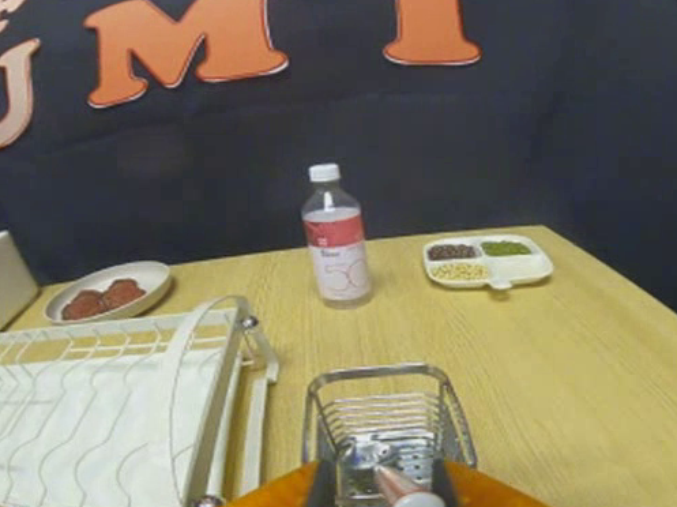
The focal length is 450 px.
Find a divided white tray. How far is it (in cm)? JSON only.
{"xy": [488, 260], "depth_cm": 53.5}
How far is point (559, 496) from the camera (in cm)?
24.8
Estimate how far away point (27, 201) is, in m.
0.617
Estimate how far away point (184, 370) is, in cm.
39.3
